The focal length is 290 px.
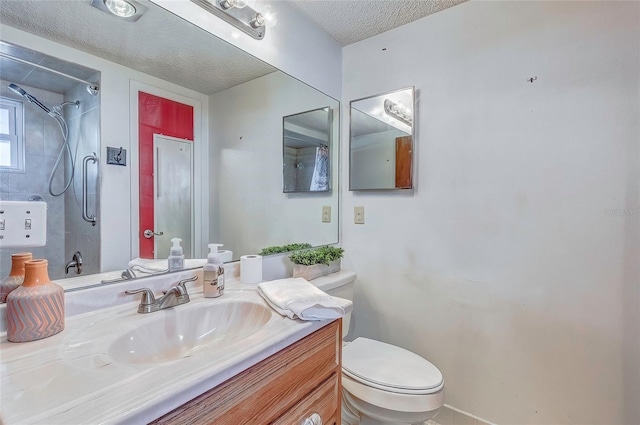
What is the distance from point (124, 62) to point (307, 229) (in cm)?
110

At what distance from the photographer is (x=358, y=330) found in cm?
177

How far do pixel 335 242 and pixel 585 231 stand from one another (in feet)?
3.82

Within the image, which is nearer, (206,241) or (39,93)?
(39,93)

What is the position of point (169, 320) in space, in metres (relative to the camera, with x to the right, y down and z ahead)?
(-0.45, 0.32, 0.86)

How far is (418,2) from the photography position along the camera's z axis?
1389 millimetres

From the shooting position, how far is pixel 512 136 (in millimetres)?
1281

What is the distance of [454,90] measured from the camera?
55.9 inches

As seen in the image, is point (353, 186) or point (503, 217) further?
point (353, 186)

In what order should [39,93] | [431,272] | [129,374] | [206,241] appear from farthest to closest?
[431,272] > [206,241] > [39,93] > [129,374]

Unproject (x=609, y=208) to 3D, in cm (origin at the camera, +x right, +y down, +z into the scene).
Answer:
(110, -2, 110)

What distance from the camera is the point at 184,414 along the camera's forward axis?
0.52m

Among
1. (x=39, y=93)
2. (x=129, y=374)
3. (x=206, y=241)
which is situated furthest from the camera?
(x=206, y=241)

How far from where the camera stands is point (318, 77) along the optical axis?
1.64 metres

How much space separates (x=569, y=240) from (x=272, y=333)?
1.23 metres

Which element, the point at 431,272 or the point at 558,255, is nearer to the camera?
the point at 558,255

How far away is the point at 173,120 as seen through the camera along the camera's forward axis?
108 cm

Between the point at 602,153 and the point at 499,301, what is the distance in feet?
2.36

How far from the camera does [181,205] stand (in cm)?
110

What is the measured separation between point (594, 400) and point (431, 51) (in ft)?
5.52

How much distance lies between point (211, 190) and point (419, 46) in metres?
1.29

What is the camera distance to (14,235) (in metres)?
0.73

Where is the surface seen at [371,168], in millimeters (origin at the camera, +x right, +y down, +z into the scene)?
(296, -253, 1664)
